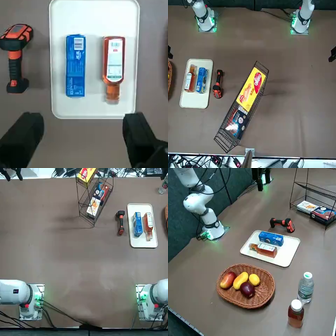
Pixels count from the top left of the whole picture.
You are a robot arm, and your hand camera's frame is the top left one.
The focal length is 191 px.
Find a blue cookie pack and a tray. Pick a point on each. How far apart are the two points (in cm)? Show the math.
Blue cookie pack: pixel (76, 66), depth: about 53.4 cm
Tray: pixel (95, 6), depth: about 56.3 cm
Gap across the image: about 18.5 cm
Depth gap = 56.3 - 53.4 = 2.9 cm
Distance = sqrt(gap across the image^2 + depth gap^2) = sqrt(18.5^2 + 2.9^2) = 18.7 cm
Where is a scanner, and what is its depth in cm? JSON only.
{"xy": [15, 57], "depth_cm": 49.2}
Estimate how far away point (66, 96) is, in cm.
60.7
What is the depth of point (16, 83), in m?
0.503
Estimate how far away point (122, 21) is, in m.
0.571
